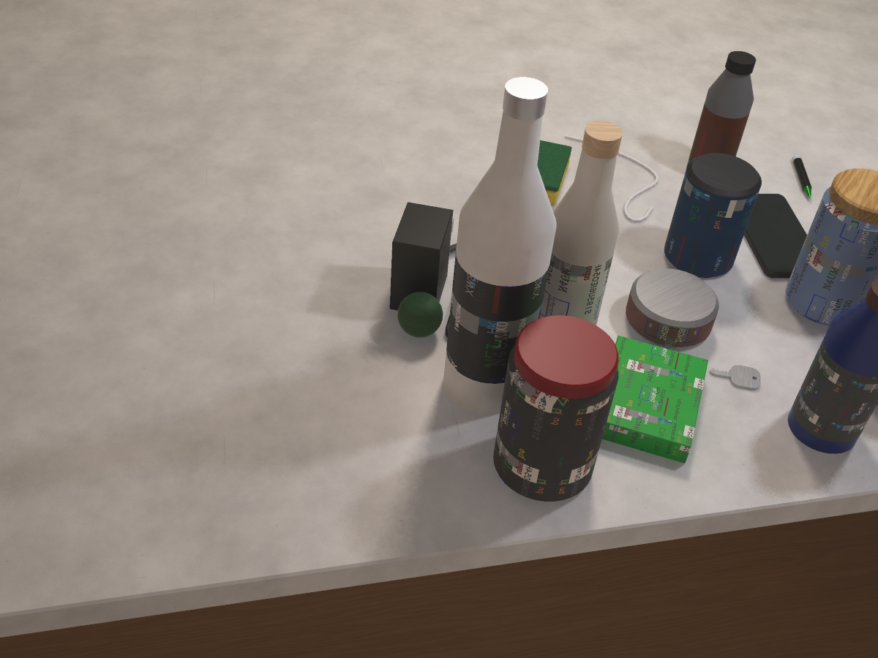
Of the can at (672, 308) and the surface at (851, 601), is the latter farther from the camera?
yes

How far is the pen at (802, 175) from me, looking through this camera?
1160 millimetres

From where the camera sits, does the surface at (696, 369) lie nearer than the phone at (775, 235)?
yes

How far is the phone at (775, 235) from the pen at (802, 175)?
135 millimetres

closer to camera: the surface at (549, 629) or the surface at (329, 468)?
the surface at (329, 468)

Let me know the depth of the surface at (646, 343).
913 millimetres

How far is the surface at (327, 246) from me, looking through this camera?
1022 millimetres

